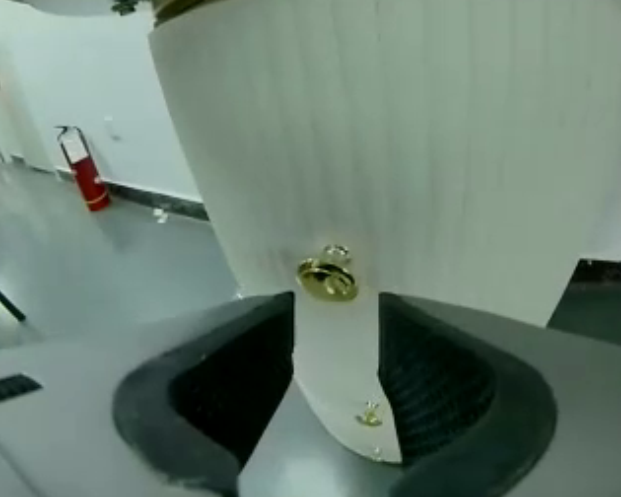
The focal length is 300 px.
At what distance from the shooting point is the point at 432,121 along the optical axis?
77 millimetres

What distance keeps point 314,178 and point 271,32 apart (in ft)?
0.16

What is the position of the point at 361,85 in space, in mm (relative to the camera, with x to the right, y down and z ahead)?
(14, -45, 74)

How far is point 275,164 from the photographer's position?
0.334 feet

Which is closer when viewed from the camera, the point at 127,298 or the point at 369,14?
the point at 369,14

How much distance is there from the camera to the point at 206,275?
99.3 cm

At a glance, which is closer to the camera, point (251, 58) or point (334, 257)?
point (251, 58)

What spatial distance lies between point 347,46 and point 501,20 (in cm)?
4.4

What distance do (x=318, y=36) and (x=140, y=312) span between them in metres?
1.06

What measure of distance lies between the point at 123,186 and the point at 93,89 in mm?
509

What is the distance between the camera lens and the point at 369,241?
109mm

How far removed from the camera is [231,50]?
0.08 metres

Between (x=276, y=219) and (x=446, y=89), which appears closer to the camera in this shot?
(x=446, y=89)

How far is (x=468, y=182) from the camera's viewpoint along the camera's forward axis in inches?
3.54

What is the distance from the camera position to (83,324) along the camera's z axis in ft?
3.03

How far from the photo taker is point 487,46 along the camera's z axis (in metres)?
0.06

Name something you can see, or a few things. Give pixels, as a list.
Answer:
- drawer (393, 111)

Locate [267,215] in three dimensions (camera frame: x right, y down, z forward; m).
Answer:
(-0.017, -0.013, 0.119)
